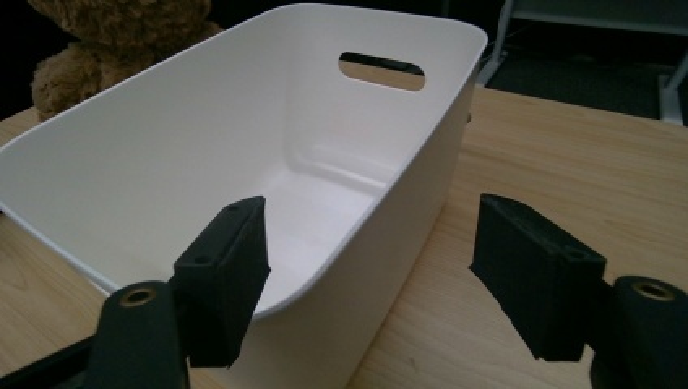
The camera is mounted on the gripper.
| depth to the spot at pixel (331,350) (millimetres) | 161 |
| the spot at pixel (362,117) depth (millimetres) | 340 |
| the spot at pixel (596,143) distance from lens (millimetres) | 375 |
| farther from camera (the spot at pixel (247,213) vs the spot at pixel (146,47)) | spot at pixel (146,47) |
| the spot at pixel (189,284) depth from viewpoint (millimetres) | 65 |
